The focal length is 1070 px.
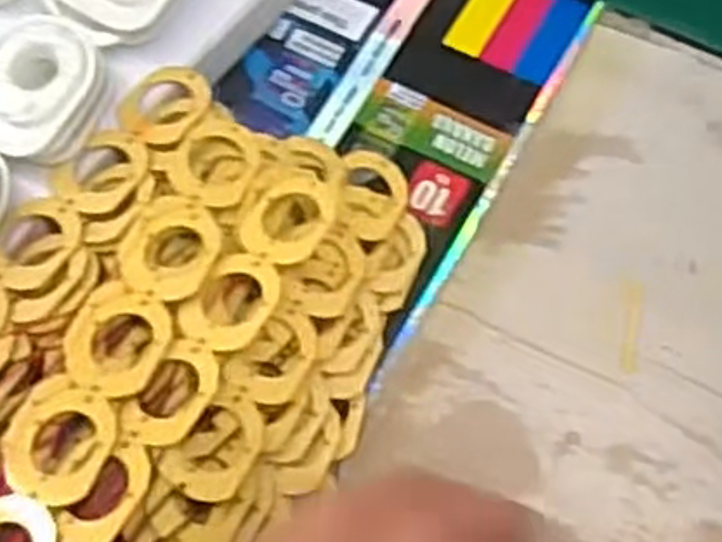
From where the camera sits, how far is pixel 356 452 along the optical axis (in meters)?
0.402

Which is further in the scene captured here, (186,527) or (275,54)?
(275,54)

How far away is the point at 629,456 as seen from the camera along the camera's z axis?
0.402 m

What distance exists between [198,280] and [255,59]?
0.132m

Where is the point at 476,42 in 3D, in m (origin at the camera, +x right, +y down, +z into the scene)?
(0.052, -0.103, 0.478)

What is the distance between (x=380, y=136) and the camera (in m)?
0.467

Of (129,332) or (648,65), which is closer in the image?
(129,332)

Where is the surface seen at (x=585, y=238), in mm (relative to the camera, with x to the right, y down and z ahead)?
(92, -14, 442)

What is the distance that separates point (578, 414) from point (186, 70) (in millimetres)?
209

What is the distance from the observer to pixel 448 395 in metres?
0.414

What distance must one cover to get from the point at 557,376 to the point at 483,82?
0.448 feet

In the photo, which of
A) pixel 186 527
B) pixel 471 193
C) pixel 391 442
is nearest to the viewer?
pixel 186 527

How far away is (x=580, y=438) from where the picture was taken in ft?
1.330

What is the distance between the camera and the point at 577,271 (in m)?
0.437

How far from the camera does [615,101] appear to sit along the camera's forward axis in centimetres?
46.6

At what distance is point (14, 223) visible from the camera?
412 millimetres

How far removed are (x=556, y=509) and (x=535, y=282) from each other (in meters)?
0.090

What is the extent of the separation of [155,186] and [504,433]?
6.39 inches

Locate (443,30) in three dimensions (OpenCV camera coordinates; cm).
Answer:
(3.8, -11.0, 48.4)

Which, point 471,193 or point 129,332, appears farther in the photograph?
point 471,193

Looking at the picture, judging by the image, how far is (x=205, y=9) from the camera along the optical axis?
1.496ft

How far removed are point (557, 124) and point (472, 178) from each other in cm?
4.6

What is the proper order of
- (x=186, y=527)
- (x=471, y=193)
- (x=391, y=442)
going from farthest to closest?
(x=471, y=193) > (x=391, y=442) > (x=186, y=527)
